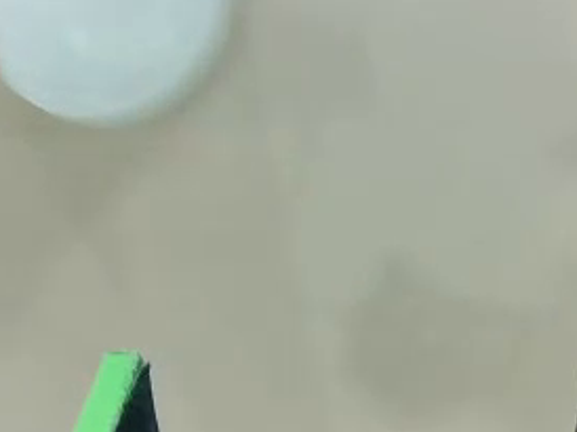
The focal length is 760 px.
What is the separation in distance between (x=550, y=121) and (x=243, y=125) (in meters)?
0.128

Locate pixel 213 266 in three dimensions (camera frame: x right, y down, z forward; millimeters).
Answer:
(-29, 20, 301)

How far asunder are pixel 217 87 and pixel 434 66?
0.091m

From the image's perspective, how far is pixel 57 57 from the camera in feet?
0.875

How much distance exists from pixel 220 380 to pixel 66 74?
0.427 feet

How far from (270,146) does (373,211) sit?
0.049 meters

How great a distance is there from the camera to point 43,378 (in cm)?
29.6

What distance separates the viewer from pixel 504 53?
0.311 m

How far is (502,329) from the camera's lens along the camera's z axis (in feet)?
0.960

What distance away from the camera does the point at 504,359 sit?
0.291 m

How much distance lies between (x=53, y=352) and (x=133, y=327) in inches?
1.39

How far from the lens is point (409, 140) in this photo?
0.307 meters

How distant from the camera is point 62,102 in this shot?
294 millimetres

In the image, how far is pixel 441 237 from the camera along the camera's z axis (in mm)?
300

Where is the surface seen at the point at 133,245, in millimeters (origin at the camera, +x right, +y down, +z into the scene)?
(-62, 12, 303)

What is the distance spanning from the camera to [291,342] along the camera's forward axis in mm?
295

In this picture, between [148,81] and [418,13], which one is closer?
[148,81]

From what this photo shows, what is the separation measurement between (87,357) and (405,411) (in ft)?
0.416

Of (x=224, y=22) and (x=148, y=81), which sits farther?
(x=224, y=22)

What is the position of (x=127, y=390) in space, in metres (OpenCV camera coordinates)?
(-0.027, 0.029, 0.124)
